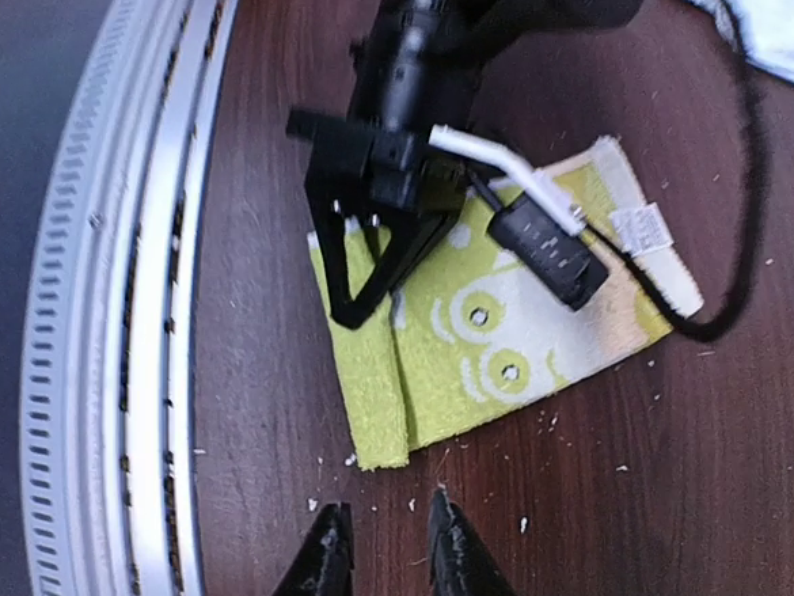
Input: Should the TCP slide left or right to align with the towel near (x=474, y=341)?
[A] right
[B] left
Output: A
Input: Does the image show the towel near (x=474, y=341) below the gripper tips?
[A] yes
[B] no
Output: B
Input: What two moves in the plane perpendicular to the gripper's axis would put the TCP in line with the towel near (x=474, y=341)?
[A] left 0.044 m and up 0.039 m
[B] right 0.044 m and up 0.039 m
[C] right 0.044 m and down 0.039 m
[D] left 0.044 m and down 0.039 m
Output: C
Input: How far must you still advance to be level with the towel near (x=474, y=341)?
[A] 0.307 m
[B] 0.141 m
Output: B
